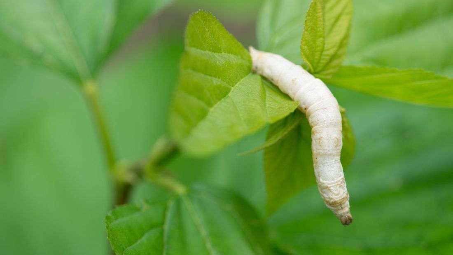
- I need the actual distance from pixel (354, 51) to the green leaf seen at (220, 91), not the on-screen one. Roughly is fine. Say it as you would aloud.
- eight centimetres
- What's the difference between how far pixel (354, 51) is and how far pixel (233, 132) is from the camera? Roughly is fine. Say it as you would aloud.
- six centimetres
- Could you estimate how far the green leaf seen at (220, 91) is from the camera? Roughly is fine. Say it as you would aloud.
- twenty centimetres
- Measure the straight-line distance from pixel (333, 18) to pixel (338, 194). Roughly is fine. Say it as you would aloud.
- six centimetres
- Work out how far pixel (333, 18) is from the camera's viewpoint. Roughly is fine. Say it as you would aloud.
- twenty-two centimetres
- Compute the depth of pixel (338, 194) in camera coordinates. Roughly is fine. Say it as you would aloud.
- twenty-one centimetres
